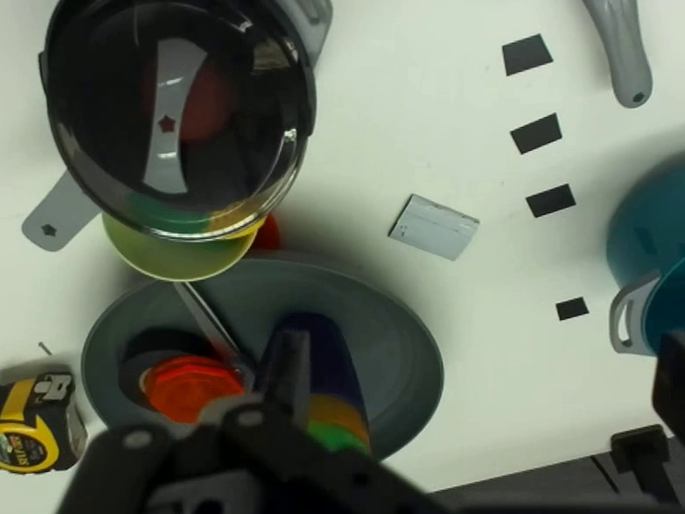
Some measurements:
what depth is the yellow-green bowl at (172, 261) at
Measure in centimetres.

approximately 34.4 cm

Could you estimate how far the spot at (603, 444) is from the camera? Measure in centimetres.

approximately 57.7 cm

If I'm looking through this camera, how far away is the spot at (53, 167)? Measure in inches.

approximately 15.7 in

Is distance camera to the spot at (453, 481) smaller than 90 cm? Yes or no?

yes

